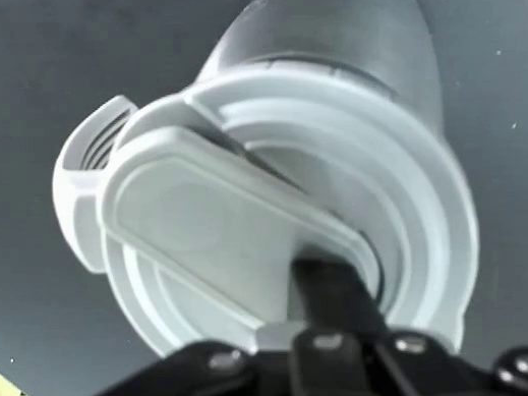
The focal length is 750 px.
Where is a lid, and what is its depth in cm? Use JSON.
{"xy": [273, 166], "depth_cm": 17.3}
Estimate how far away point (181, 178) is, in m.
0.17
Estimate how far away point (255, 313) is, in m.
0.18
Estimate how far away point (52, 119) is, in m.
0.43
